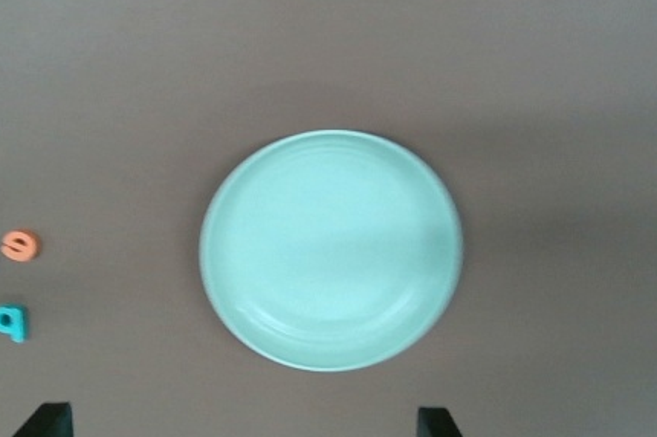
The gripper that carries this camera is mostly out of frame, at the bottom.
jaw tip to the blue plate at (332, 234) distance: 31.6 centimeters
